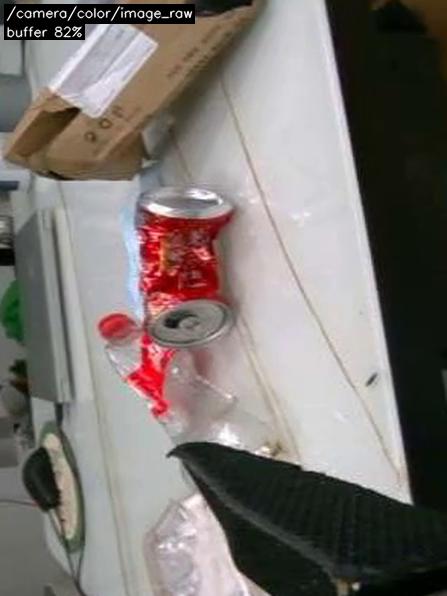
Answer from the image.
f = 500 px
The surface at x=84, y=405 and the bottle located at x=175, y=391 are 325 millimetres apart.
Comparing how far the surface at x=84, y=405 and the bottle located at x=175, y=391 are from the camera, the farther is the surface at x=84, y=405.
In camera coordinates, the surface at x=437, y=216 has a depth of 1177 millimetres.
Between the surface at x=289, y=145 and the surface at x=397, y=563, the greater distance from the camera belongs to the surface at x=289, y=145.
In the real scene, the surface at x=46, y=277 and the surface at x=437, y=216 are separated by 741 millimetres, point to point.
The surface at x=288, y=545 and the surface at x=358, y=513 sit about 13 millimetres from each other.
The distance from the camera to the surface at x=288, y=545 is 79 millimetres.
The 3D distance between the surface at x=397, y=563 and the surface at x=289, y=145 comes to 306 millimetres.
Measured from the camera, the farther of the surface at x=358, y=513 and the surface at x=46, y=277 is the surface at x=46, y=277.
